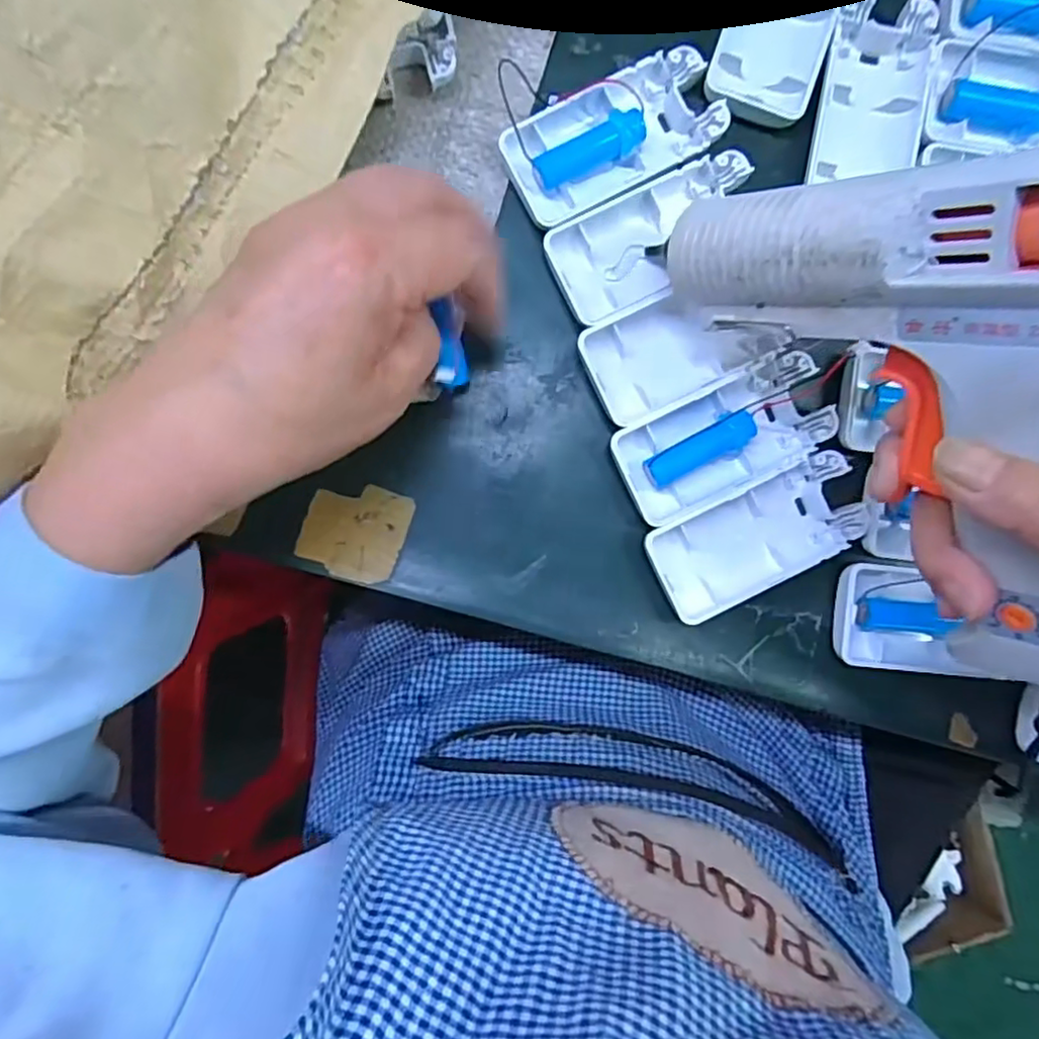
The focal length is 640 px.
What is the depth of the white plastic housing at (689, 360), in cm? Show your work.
Endpoints: (605, 411), (782, 330)
True span ~ 8.4 cm
Span in pixels = sqrt((782 - 605)**2 + (411 - 330)**2) = 195 px
Depth = focal length * true span / span in pixels = 640 * 8.4 / 195 = 27.6 cm
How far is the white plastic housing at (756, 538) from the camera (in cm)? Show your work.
Endpoints: (667, 598), (863, 504)
True span ~ 9.5 cm
Span in pixels = sqrt((863 - 667)**2 + (598 - 504)**2) = 217 px
Depth = focal length * true span / span in pixels = 640 * 9.5 / 217 = 28.0 cm
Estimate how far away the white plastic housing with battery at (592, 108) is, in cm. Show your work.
Endpoints: (523, 203), (725, 101)
True span ~ 9.7 cm
Span in pixels = sqrt((725 - 523)**2 + (203 - 101)**2) = 226 px
Depth = focal length * true span / span in pixels = 640 * 9.7 / 226 = 27.5 cm
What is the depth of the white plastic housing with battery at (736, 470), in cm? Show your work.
Endpoints: (635, 505), (833, 414)
True span ~ 9.5 cm
Span in pixels = sqrt((833 - 635)**2 + (505 - 414)**2) = 218 px
Depth = focal length * true span / span in pixels = 640 * 9.5 / 218 = 27.9 cm
